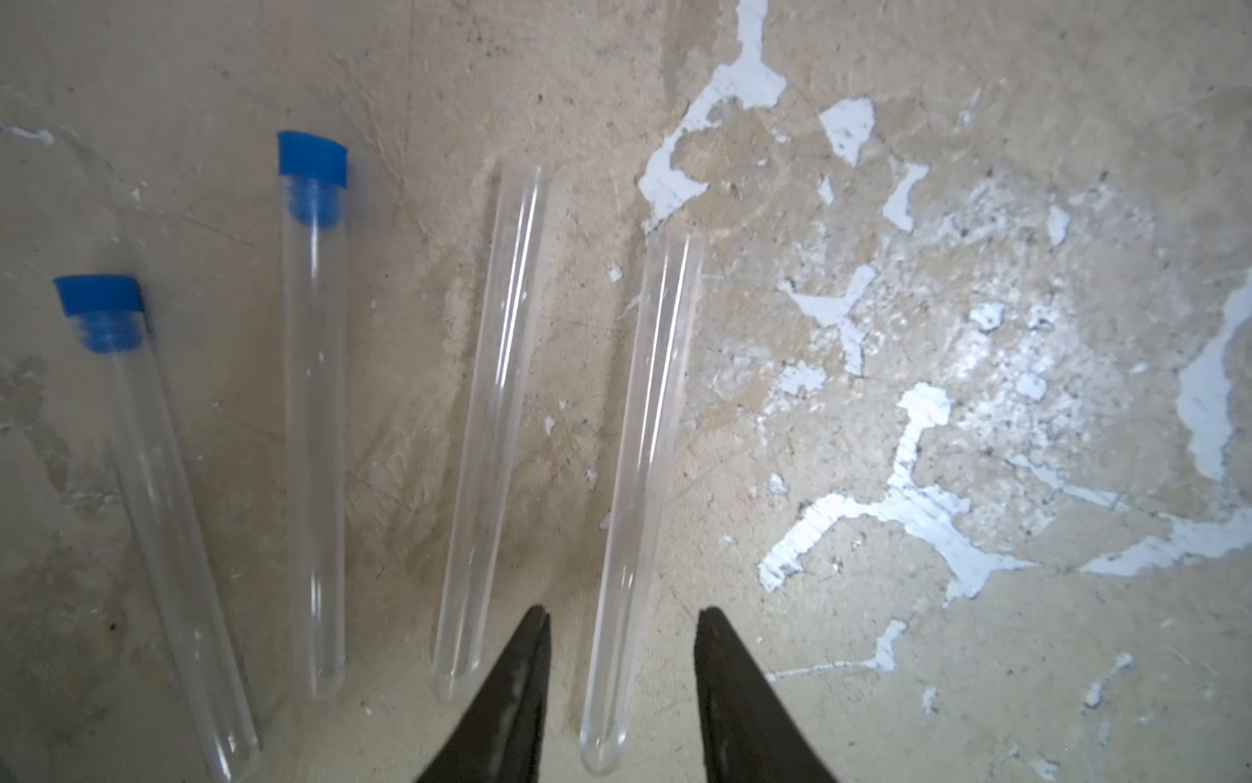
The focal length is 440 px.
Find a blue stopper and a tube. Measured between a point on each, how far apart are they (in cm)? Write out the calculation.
Blue stopper: pixel (115, 297), depth ~ 13.2 cm
Tube: pixel (671, 273), depth ~ 12.4 cm
Offset across the image ~ 16.7 cm
Depth offset = 13.2 - 12.4 = 0.8 cm
Total distance = sqrt(offset across the image**2 + depth offset**2) = sqrt(16.7**2 + 0.8**2) = 16.7 cm
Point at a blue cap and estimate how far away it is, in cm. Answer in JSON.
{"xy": [310, 156], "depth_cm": 11.7}
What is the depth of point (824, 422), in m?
0.125
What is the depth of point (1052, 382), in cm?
11.9
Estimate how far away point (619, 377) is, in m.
0.129
